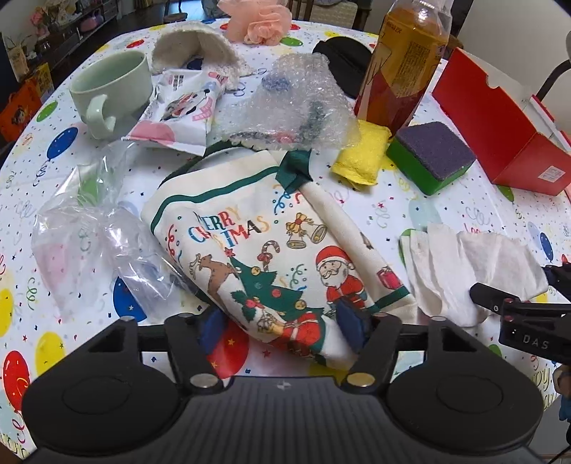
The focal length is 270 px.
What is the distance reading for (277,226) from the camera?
0.18 metres

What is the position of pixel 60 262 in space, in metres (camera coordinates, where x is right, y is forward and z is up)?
(-0.180, 0.161, -0.020)

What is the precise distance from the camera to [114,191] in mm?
185

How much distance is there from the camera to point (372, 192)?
0.757 feet

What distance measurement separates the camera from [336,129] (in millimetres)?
243

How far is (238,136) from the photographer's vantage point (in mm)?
218

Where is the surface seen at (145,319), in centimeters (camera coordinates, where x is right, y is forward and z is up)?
(-9.1, 15.5, -5.4)

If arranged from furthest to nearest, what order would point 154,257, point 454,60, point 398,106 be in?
point 454,60, point 398,106, point 154,257

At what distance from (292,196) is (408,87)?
16.4 centimetres

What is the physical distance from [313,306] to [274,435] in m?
0.12

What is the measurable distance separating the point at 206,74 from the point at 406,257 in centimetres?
26.2

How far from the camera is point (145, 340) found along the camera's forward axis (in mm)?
83

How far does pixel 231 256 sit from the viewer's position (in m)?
0.17

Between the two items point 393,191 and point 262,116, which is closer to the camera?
point 393,191

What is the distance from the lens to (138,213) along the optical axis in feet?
0.63

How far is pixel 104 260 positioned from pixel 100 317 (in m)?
0.04

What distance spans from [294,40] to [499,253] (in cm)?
45.8

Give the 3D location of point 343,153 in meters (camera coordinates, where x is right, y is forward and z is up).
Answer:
(0.056, 0.229, 0.076)

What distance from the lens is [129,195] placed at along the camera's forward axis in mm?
199

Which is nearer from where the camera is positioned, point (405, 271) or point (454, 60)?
point (405, 271)

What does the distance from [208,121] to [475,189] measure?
0.30m

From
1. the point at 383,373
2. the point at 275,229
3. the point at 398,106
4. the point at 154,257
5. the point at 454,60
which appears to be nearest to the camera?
the point at 383,373
